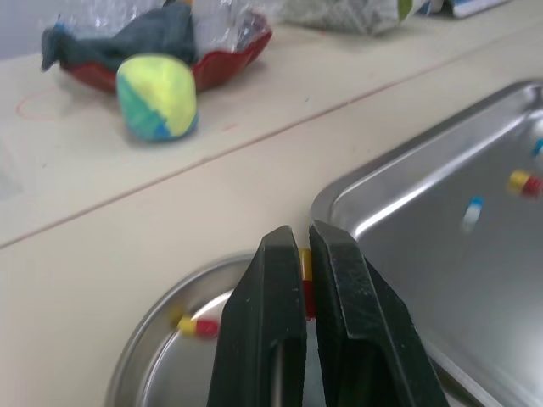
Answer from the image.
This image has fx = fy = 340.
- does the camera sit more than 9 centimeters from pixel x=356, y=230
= yes
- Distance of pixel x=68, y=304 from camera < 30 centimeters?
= yes
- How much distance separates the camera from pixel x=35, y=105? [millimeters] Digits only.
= 354
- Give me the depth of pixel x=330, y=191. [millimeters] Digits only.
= 199
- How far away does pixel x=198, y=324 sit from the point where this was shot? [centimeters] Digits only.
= 15.6
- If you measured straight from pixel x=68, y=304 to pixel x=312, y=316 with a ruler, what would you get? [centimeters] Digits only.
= 14.8
